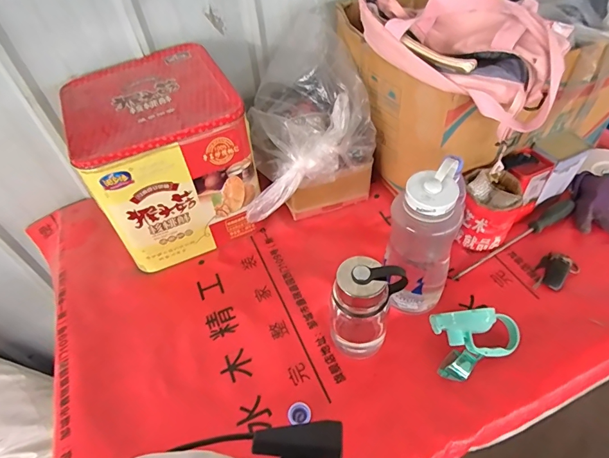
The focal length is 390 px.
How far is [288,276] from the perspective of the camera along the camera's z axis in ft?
2.401

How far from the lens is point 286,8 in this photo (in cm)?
80.9

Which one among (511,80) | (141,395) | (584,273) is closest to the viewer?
(511,80)

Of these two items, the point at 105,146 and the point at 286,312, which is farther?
the point at 286,312

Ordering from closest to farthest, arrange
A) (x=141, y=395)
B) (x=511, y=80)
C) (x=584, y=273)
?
1. (x=511, y=80)
2. (x=141, y=395)
3. (x=584, y=273)

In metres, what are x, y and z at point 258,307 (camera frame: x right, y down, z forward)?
(-0.081, 0.138, 0.690)

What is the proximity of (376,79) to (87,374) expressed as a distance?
2.275 feet

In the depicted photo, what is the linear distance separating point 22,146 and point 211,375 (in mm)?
738

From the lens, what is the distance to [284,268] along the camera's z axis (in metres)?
0.748

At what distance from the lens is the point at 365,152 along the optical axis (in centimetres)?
73.3

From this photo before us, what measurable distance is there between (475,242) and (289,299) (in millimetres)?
362

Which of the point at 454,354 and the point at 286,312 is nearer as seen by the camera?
the point at 454,354

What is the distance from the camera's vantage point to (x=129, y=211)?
64.2cm

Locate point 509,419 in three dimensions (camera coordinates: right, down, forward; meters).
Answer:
(0.285, 0.264, 0.542)

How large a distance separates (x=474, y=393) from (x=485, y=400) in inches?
0.63

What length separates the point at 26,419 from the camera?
1.129 metres

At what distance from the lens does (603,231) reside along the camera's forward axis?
2.455ft

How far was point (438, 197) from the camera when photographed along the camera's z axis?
491mm

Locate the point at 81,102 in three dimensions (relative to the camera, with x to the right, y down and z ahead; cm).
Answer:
(-37.9, -21.5, 66.3)

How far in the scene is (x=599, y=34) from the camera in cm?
58.8

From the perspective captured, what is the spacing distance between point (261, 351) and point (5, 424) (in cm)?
94.9

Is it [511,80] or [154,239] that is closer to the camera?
[511,80]

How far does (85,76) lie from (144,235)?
31.8cm
